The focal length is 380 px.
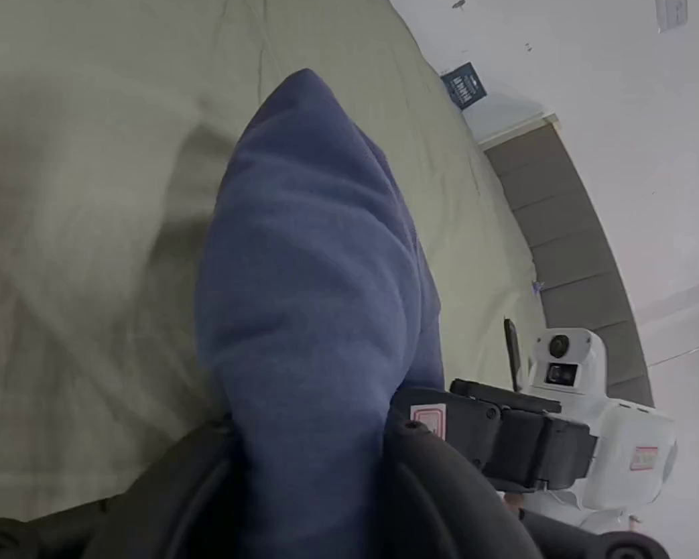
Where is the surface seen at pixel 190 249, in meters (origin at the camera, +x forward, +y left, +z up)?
(0.128, 0.057, 0.010)

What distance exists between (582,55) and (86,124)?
1547 mm

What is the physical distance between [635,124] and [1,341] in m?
2.047

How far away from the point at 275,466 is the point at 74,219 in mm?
89

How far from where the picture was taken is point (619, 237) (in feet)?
5.760

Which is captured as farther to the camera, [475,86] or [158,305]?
[475,86]

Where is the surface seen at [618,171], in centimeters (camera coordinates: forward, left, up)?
(164.5, -143.6, 53.7)

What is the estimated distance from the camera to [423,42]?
104.6 cm

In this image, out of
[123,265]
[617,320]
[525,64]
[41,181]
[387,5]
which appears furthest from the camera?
[525,64]

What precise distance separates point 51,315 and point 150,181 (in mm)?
60

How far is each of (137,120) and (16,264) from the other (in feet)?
0.239

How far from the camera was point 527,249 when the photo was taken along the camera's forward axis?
3.686ft

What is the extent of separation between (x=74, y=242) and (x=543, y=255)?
1245 millimetres

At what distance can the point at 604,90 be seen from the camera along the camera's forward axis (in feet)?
3.920

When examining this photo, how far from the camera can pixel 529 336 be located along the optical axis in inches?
32.92

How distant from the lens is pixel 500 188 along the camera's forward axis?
1.231m

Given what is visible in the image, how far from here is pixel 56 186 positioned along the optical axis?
87 mm

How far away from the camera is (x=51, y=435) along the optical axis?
7.1cm

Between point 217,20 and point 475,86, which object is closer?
point 217,20

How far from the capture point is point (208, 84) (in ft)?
0.516

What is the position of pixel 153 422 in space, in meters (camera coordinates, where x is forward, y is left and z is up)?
(0.099, 0.057, -0.044)

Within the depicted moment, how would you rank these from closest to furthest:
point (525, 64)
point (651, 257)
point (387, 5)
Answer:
point (387, 5) < point (525, 64) < point (651, 257)

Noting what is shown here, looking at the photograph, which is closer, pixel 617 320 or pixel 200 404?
pixel 200 404
